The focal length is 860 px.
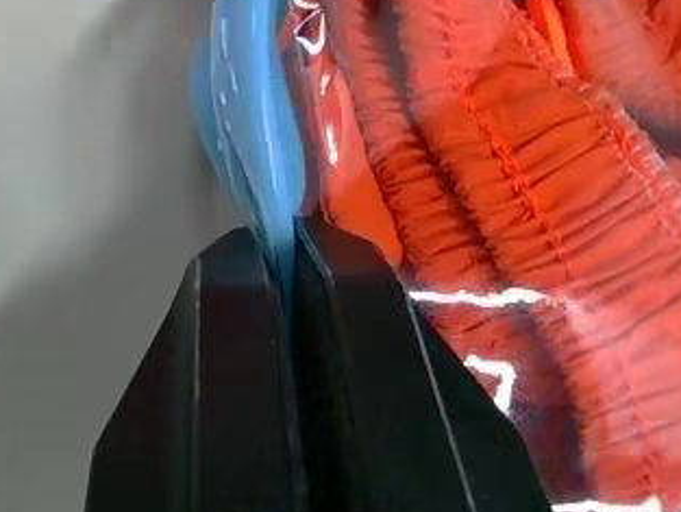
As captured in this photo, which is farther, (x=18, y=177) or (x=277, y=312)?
(x=18, y=177)

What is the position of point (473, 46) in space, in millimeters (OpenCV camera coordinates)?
(17, -27, 112)

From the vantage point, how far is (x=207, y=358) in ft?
0.23

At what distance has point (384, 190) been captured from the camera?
105 millimetres

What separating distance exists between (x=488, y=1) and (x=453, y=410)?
67 mm

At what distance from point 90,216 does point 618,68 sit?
7.7 cm

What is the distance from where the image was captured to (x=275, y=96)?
0.09m

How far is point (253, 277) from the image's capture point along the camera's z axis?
0.258 ft

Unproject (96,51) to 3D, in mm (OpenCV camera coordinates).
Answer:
(-34, -29, 117)

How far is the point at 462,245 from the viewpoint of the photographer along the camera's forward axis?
10.5cm

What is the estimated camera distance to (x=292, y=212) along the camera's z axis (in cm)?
8.8

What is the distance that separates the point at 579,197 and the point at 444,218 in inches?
0.65

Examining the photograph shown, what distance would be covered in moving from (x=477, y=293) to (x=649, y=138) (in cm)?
4.0

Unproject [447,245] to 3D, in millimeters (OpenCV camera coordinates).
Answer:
(12, -1, 105)

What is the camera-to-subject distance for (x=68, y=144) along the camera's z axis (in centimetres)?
11.1

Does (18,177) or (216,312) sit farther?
(18,177)

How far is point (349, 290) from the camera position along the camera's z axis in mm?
78

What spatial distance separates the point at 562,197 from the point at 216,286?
4.9 centimetres

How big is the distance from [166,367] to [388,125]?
0.05m

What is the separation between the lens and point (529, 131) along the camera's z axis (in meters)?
0.11
